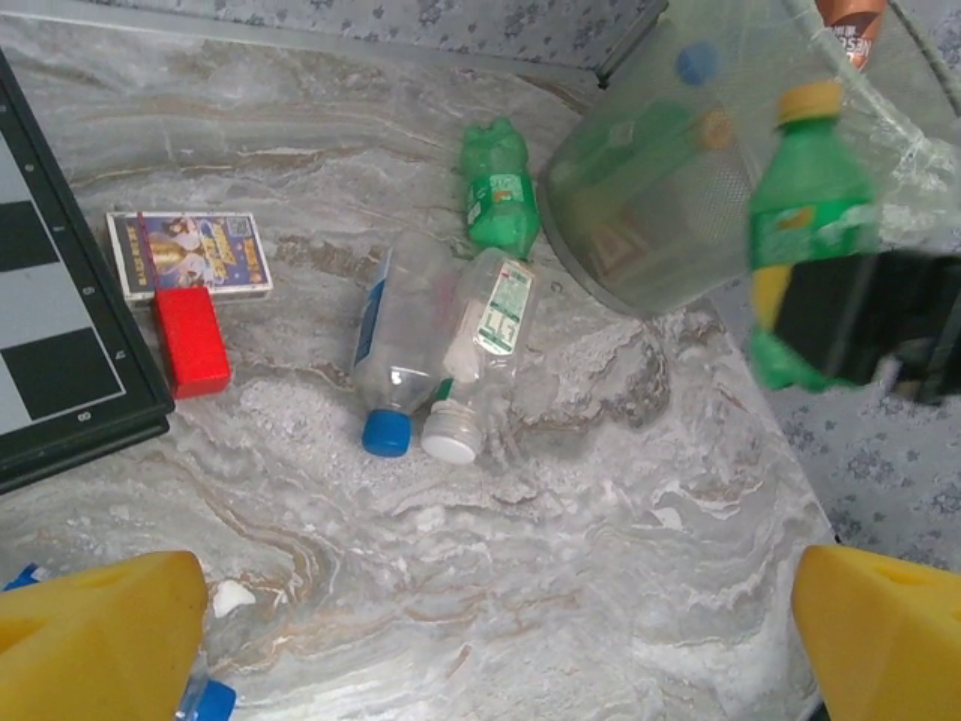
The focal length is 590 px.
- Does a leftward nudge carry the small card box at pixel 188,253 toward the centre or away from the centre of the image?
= away from the centre
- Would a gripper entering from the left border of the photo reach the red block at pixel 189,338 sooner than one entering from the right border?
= yes
